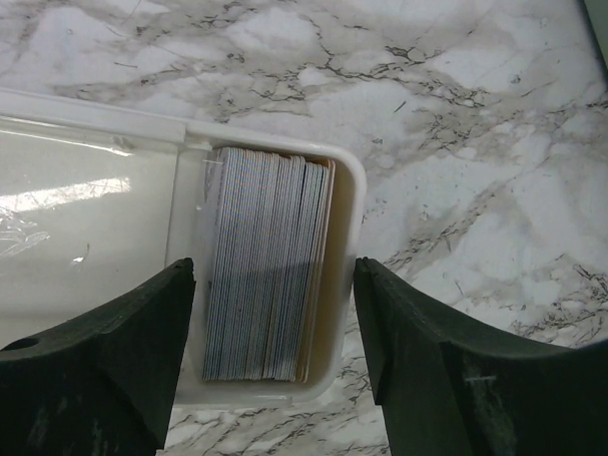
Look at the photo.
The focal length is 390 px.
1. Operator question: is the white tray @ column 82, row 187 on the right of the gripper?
nope
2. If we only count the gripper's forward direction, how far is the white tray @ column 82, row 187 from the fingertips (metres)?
about 0.040 metres
